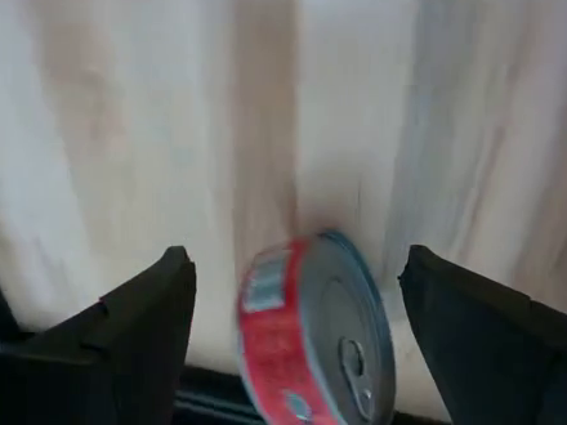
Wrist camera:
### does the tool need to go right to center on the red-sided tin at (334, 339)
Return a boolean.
True

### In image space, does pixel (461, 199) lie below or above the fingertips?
Above.

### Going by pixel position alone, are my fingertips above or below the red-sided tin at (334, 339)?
Above.

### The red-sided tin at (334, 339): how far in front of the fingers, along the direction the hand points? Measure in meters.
0.030 m.

